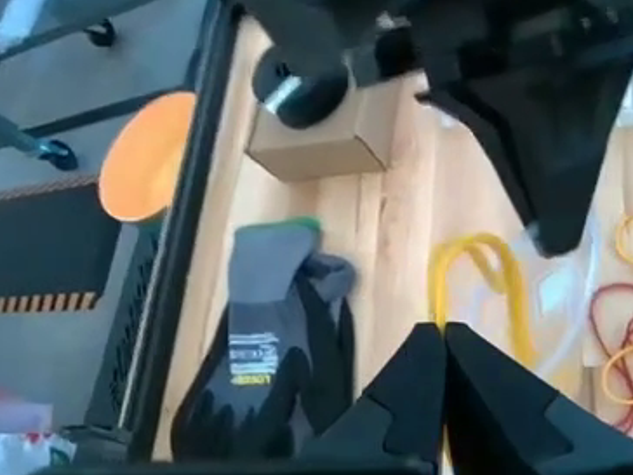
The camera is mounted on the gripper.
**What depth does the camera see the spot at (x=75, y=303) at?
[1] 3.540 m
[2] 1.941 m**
[2] 1.941 m

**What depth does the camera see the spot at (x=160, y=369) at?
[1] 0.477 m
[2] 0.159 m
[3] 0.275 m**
[1] 0.477 m

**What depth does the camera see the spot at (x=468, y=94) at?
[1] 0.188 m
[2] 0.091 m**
[1] 0.188 m

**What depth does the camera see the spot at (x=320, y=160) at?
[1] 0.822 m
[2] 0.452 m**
[2] 0.452 m

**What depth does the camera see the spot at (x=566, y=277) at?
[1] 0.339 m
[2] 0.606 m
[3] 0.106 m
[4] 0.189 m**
[1] 0.339 m

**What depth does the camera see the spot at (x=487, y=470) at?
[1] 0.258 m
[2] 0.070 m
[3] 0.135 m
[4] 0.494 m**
[2] 0.070 m

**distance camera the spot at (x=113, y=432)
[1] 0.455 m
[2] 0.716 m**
[1] 0.455 m

